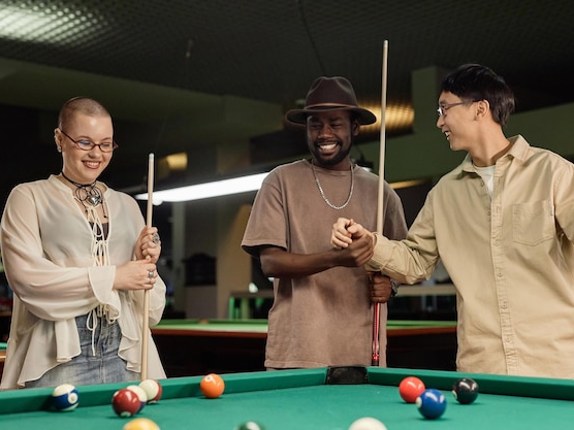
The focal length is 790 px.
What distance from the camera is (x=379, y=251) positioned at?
102 inches

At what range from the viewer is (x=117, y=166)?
37.7 ft

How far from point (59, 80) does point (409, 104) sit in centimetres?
383

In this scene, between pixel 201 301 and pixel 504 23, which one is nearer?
pixel 504 23

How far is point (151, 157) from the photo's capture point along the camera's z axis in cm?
248

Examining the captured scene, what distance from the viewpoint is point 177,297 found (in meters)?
11.1

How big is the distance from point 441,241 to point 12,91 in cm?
637

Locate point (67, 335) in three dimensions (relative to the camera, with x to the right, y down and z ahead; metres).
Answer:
(-0.61, 0.34, 2.22)

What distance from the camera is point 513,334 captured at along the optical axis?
7.70 feet

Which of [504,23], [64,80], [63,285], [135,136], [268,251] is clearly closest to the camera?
[63,285]

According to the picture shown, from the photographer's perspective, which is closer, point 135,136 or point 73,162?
point 73,162

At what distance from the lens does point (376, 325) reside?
2642 mm

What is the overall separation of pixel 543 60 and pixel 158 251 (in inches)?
224

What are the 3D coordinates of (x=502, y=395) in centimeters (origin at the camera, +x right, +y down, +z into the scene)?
(53, 45, 194)

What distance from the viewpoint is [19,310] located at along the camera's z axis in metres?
2.30

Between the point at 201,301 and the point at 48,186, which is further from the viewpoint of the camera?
the point at 201,301

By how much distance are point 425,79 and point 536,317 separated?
546 cm

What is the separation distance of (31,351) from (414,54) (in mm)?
5488

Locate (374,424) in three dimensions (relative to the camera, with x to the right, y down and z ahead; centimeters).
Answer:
(15, 36, 134)

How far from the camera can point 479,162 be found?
2603 mm

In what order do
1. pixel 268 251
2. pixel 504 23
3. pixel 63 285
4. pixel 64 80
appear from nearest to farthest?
pixel 63 285
pixel 268 251
pixel 504 23
pixel 64 80

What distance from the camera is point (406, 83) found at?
26.4 feet

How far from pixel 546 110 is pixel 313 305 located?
5.15 metres
